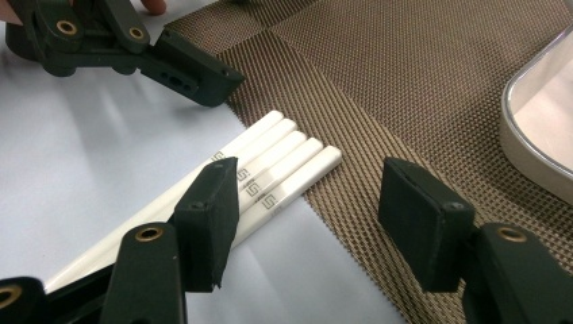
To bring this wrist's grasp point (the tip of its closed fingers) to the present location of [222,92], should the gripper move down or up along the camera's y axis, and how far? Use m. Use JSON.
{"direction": "up", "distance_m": 0.038}

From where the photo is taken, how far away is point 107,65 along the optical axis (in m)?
0.110

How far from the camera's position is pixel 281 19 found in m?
0.184

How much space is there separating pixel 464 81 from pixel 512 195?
0.060m

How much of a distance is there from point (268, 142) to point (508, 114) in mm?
89

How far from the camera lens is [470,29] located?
6.35 inches

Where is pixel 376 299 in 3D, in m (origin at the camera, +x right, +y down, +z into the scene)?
(0.029, 0.044, 0.094)

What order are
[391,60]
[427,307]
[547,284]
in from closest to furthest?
[547,284], [427,307], [391,60]

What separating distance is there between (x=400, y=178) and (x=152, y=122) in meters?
0.119

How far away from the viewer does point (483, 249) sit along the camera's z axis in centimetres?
6.0

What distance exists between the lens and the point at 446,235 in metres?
0.065

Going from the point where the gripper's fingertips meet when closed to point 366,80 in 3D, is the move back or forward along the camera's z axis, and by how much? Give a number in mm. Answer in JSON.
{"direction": "forward", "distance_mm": 35}

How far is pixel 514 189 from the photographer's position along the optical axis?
110 mm

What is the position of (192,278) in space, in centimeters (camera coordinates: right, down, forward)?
(-2.2, 2.7, 6.8)

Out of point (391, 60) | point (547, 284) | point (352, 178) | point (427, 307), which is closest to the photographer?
point (547, 284)

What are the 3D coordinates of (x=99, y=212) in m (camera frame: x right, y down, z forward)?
(-0.077, 0.021, 0.120)

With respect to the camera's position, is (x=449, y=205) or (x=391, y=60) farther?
(x=391, y=60)

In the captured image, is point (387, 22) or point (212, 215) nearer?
point (212, 215)

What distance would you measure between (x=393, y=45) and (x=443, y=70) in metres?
0.030

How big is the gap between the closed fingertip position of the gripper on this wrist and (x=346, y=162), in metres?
0.020

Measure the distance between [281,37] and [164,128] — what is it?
0.087 m

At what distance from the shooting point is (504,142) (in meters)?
0.111

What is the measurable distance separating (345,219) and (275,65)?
9.3 cm

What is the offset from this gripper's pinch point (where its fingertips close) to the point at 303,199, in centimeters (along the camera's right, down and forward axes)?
(-0.2, 0.8, 0.3)

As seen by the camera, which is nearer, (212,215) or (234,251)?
(212,215)

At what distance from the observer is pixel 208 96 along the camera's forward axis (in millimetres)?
136

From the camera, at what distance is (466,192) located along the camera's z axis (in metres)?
0.110
